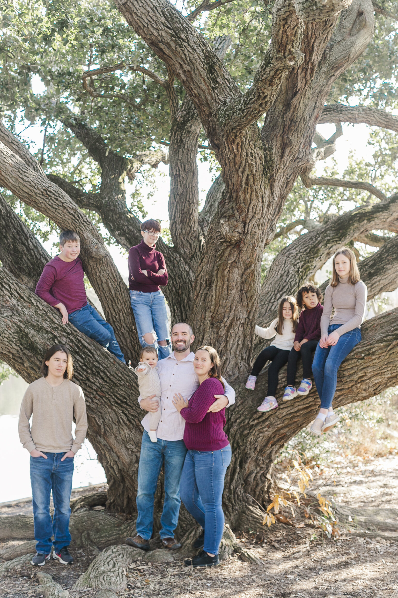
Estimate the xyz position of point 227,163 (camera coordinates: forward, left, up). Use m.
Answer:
(4.68, -0.27, 1.28)

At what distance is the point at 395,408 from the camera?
13479 mm

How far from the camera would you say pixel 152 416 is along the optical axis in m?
4.02

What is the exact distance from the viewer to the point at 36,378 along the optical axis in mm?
4483

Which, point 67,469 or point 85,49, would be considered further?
point 85,49

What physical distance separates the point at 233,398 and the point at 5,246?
280 centimetres

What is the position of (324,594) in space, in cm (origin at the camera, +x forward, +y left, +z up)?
(363, -92, -216)

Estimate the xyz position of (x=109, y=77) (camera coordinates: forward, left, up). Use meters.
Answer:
(6.85, 1.23, 3.06)

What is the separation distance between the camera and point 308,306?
468cm

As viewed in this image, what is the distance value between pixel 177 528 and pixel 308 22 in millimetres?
4816

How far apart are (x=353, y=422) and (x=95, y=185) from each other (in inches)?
274

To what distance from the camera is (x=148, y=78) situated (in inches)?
294

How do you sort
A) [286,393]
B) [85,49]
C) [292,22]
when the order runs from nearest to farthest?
1. [292,22]
2. [286,393]
3. [85,49]

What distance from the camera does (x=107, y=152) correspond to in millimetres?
7113

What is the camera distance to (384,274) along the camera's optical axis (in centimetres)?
578

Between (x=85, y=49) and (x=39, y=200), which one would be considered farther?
(x=85, y=49)

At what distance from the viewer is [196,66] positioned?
15.3 feet

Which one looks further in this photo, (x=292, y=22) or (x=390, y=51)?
(x=390, y=51)

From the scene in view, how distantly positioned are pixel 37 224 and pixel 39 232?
225 millimetres

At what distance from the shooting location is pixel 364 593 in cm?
366

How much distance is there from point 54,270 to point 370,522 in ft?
13.4

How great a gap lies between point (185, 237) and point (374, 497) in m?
4.33

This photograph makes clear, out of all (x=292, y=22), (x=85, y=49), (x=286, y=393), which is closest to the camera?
(x=292, y=22)
